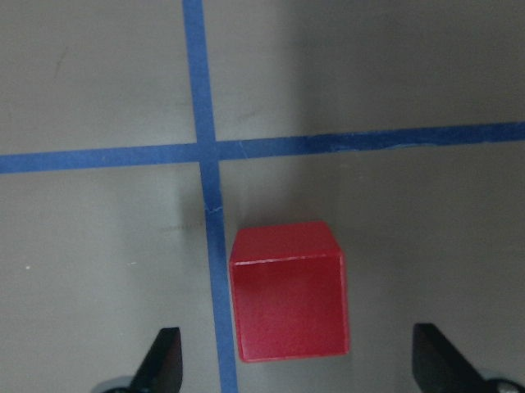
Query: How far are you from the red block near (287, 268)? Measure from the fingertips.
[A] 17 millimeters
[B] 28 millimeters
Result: B
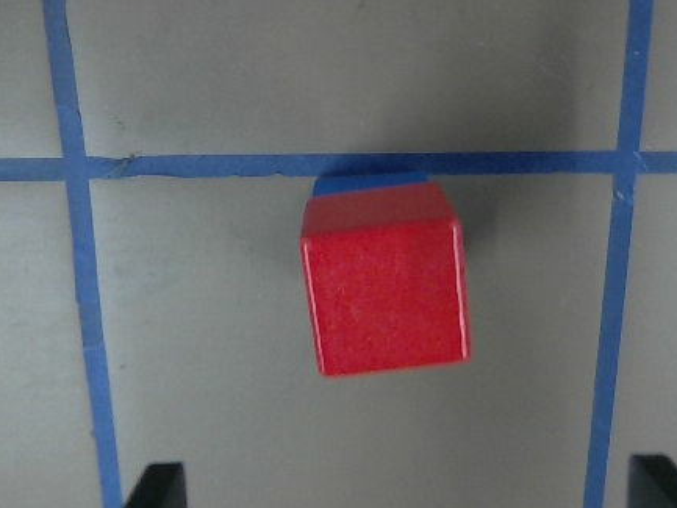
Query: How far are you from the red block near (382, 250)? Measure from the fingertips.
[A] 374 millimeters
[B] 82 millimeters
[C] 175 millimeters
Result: B
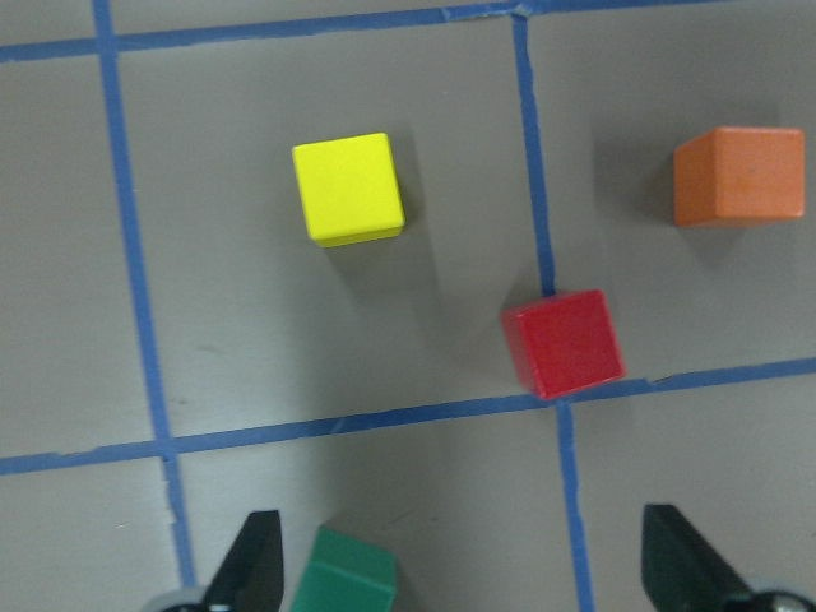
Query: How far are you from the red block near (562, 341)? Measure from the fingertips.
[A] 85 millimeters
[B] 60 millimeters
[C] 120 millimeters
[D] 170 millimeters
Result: D
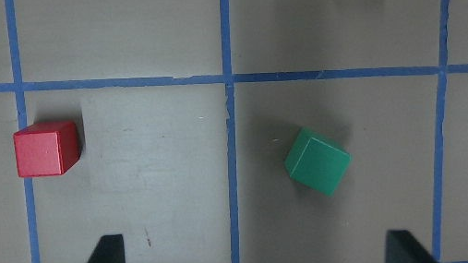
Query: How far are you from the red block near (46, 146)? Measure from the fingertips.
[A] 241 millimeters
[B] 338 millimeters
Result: B
